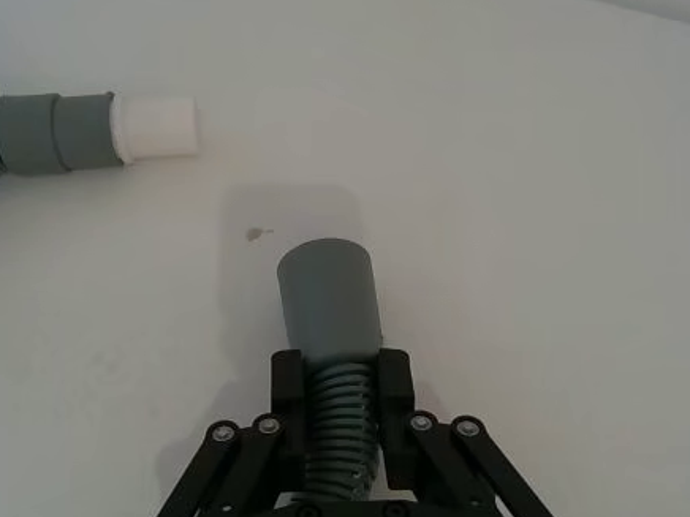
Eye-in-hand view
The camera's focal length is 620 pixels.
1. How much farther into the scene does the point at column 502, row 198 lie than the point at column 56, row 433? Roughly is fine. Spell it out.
Four centimetres.
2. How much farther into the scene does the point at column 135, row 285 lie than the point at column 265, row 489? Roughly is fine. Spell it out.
Five centimetres.
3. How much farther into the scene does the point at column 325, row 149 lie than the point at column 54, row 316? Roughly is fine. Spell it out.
Three centimetres.
